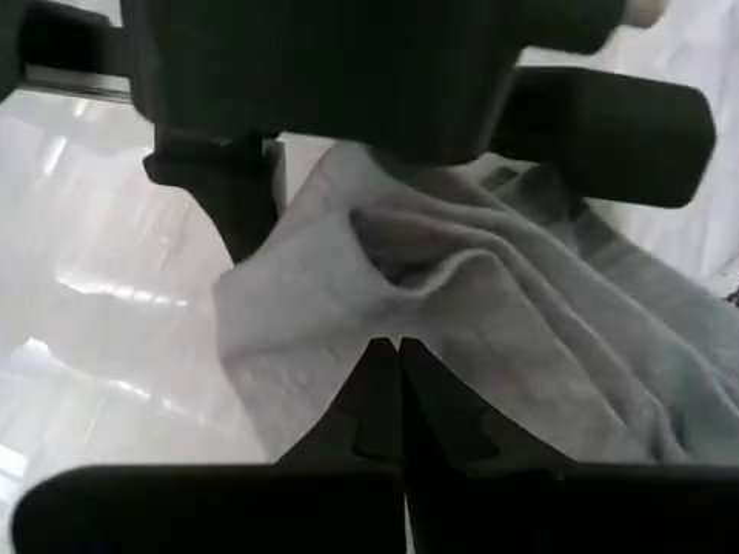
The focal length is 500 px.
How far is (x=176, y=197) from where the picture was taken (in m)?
0.21

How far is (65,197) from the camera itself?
0.741 ft

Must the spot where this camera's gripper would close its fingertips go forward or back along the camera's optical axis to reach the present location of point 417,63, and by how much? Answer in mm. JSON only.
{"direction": "back", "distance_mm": 41}

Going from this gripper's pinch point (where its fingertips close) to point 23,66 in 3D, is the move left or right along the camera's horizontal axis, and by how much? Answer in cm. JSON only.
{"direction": "left", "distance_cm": 7.2}

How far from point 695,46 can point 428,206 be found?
0.13 metres

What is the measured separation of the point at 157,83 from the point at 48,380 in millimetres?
171

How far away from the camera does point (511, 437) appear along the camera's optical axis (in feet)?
0.21

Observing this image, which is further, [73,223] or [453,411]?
[73,223]

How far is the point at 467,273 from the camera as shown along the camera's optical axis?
128mm

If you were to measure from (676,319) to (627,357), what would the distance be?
1.9 cm

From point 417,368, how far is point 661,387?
0.241 ft

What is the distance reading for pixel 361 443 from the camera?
0.06 m

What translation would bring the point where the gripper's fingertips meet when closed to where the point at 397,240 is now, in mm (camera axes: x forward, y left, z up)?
(22, -2, 28)

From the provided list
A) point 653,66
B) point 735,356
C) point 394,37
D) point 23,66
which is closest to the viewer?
point 394,37

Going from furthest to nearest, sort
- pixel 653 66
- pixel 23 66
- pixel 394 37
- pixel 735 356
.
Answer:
pixel 653 66, pixel 735 356, pixel 23 66, pixel 394 37

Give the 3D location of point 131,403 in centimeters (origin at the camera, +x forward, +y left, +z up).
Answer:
(18.2, 8.9, -4.8)

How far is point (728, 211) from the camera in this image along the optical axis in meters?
0.16

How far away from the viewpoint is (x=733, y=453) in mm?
123

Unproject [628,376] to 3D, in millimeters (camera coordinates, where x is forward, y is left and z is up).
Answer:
(124, -63, -24)

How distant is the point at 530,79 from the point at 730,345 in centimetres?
8.5

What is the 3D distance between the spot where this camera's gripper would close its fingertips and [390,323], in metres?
0.02

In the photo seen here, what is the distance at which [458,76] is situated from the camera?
6.8 cm

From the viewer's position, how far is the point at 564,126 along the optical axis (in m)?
0.12

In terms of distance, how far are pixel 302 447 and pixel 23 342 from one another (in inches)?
7.75

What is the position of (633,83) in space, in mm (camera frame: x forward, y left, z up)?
(114, -59, 43)

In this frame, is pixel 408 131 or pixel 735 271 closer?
pixel 408 131
